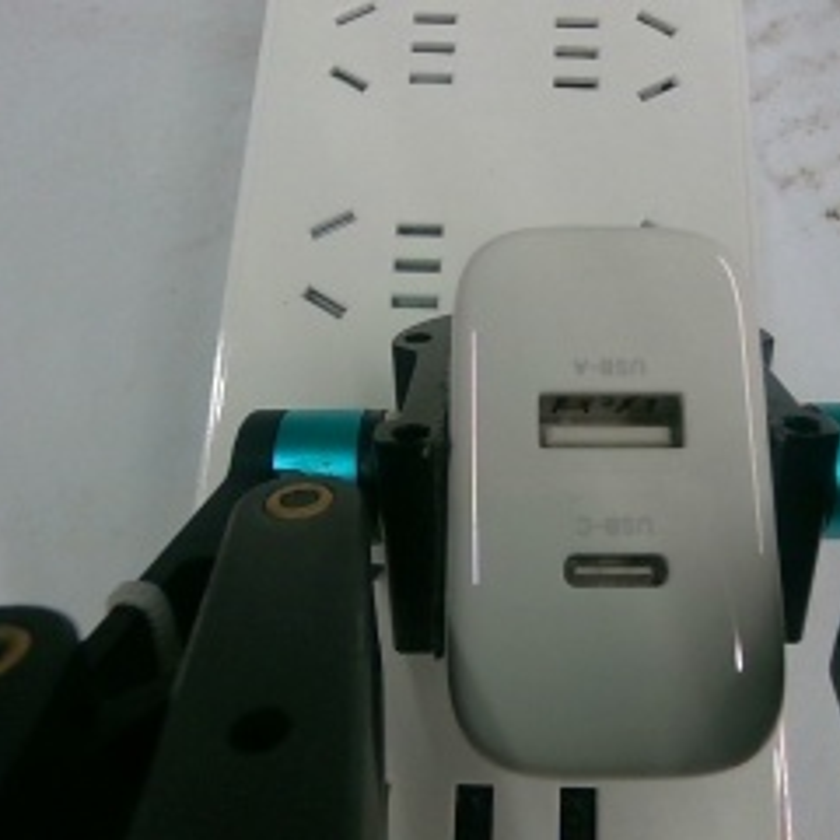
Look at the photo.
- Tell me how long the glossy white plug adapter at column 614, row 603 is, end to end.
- approx. 5.8 centimetres
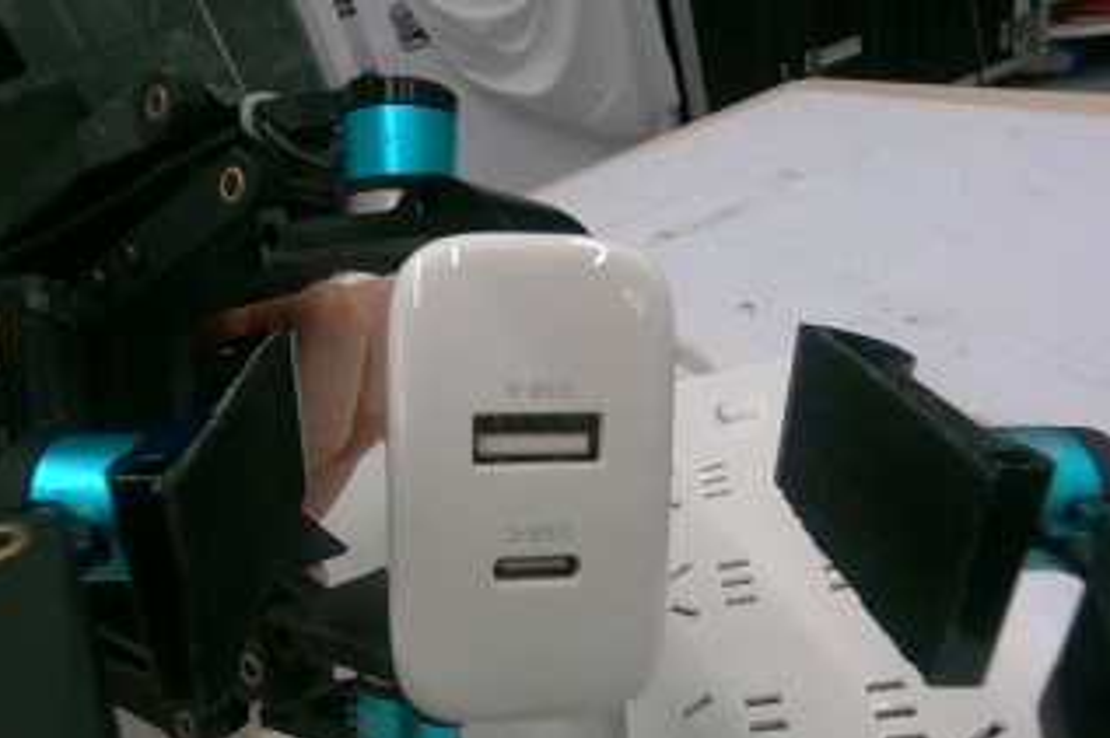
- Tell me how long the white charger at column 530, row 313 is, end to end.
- approx. 3.9 centimetres
